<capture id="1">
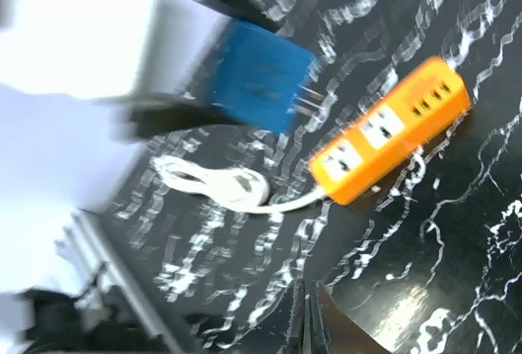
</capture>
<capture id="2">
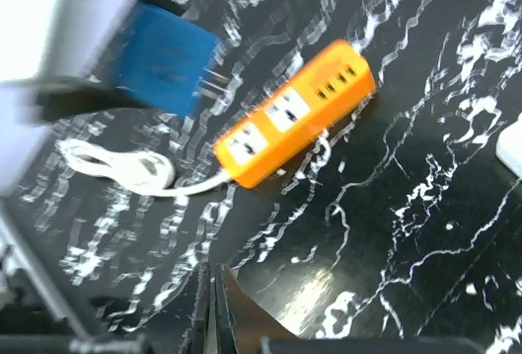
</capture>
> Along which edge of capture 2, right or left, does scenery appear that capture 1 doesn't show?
Right
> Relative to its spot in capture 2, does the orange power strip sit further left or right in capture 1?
Right
